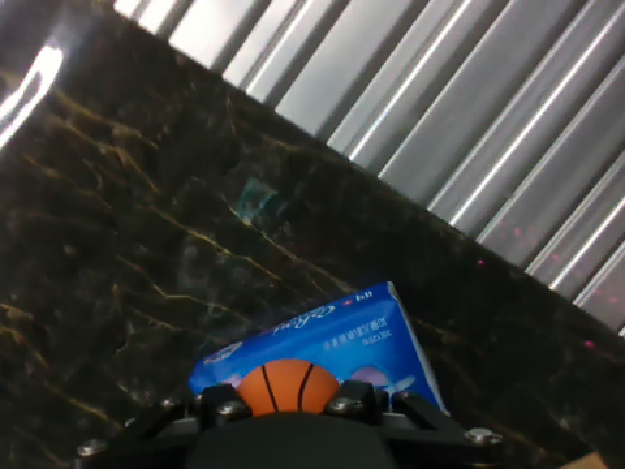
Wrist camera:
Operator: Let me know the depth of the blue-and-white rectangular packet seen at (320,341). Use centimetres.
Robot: about 36 centimetres
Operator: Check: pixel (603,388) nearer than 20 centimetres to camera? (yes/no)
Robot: no
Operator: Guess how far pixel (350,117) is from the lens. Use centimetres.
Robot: about 38 centimetres
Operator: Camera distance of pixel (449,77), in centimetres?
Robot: about 37 centimetres
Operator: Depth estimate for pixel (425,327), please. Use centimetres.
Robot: about 40 centimetres
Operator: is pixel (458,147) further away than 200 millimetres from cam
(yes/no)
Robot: yes
